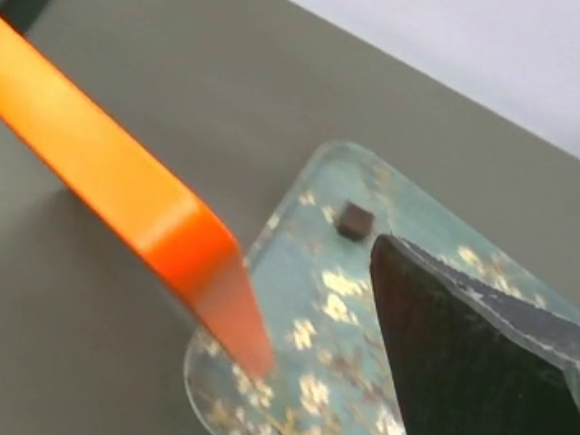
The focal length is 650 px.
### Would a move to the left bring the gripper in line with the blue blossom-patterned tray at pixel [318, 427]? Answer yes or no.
no

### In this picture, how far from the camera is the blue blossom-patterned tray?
17.5 inches

